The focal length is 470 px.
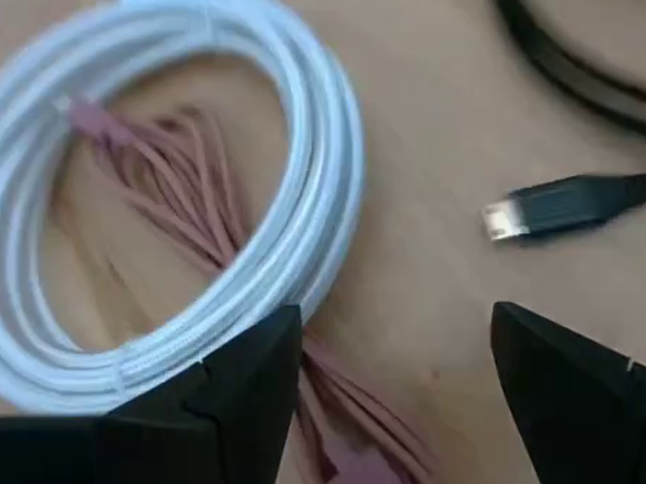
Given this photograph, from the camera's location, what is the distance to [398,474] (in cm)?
11.7

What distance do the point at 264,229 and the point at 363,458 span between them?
6.5 centimetres

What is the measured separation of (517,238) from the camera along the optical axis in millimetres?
122

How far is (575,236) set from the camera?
0.119 meters

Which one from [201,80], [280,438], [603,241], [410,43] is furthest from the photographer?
[201,80]

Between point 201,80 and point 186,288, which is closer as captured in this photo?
point 186,288

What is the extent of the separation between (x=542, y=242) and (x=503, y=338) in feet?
0.129

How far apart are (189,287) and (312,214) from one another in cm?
5.4

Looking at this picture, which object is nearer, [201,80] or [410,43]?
[410,43]

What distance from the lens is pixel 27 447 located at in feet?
0.118

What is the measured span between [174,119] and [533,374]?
0.461 feet

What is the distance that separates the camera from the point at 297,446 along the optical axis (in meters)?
0.125

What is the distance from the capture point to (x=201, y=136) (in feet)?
0.527

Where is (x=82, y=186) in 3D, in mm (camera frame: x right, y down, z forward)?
(-90, -21, 177)

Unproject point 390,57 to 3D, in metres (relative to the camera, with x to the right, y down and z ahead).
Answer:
(0.023, -0.061, 0.151)

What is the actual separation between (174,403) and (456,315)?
0.274 feet

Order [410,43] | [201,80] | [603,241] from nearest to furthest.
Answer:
1. [603,241]
2. [410,43]
3. [201,80]

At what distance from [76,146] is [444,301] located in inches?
5.87

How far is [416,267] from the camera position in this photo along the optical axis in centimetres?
13.1

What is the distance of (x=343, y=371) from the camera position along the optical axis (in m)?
0.127

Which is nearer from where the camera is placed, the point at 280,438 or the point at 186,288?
the point at 280,438

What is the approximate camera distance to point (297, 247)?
0.121m

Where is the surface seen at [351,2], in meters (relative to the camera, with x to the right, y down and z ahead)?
(0.010, -0.085, 0.162)
